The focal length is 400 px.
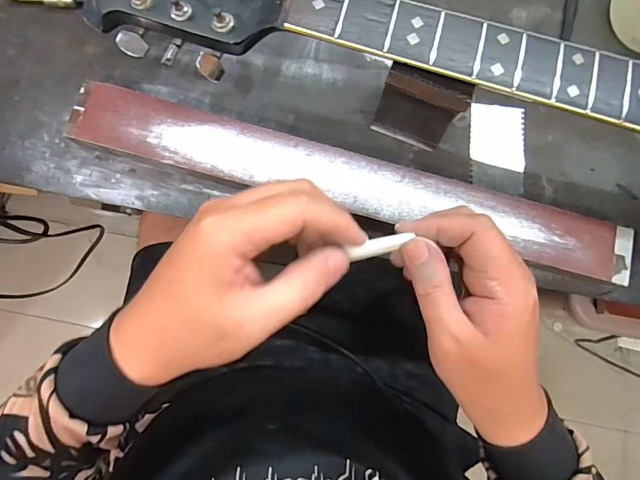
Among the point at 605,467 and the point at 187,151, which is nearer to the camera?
the point at 187,151

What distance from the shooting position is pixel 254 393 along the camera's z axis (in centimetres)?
38.6

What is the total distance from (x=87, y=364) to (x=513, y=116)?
1.317 ft

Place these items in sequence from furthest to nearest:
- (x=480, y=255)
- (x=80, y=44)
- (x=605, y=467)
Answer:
1. (x=605, y=467)
2. (x=80, y=44)
3. (x=480, y=255)

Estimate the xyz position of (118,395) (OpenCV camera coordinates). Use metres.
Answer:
(-0.123, 0.095, 0.254)

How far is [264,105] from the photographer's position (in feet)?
1.201

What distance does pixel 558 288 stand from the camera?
1.183 feet

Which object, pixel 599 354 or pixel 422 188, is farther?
pixel 599 354

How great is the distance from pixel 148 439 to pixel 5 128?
1.014ft

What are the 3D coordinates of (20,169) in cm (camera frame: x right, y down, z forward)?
(-25.3, -6.0, 34.8)

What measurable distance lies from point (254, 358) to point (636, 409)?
1160 millimetres

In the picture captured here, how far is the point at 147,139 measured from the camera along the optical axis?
0.328 meters

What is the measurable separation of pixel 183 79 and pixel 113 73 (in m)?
0.063

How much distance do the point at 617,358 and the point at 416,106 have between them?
1186 mm

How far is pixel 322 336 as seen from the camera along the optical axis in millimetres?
504

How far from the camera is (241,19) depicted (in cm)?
27.8

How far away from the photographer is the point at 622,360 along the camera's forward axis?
1.113 meters

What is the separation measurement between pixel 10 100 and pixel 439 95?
361 mm

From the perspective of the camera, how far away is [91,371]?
9.99 inches

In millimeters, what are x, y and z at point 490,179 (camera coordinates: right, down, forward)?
(158, -56, 364)

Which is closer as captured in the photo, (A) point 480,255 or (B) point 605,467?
(A) point 480,255

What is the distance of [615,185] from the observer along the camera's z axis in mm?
372

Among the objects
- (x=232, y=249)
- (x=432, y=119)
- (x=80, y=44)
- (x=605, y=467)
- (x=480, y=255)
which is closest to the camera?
(x=232, y=249)
